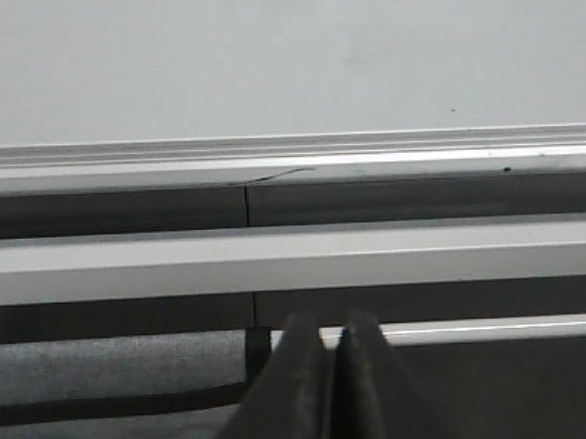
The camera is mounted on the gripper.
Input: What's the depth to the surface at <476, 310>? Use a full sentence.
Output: The surface at <476, 310> sits 336 mm from the camera.
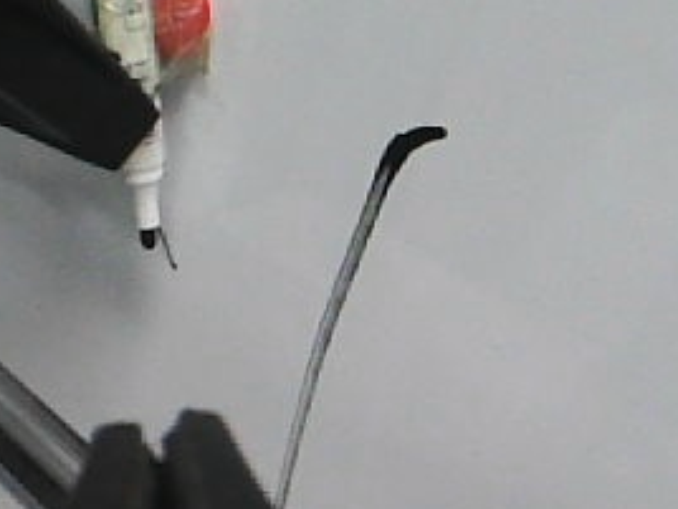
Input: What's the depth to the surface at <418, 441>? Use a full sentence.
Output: The surface at <418, 441> sits 313 mm from the camera.
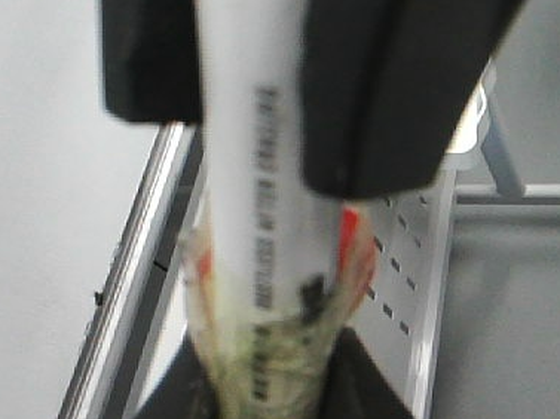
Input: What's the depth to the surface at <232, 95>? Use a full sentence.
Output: The surface at <232, 95> sits 64 mm from the camera.
